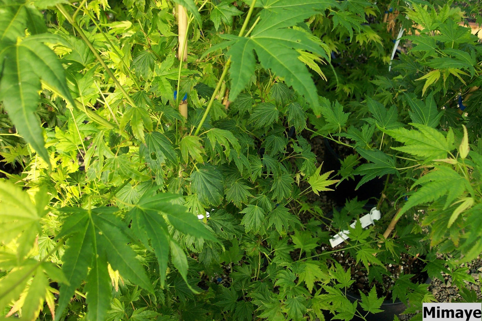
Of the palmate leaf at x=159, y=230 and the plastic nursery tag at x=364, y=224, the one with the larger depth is the plastic nursery tag.
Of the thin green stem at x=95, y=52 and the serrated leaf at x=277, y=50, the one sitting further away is the thin green stem.
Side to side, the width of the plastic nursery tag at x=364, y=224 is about 2.1 centimeters.
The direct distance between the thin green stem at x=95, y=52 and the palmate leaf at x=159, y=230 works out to 18.4 centimeters.
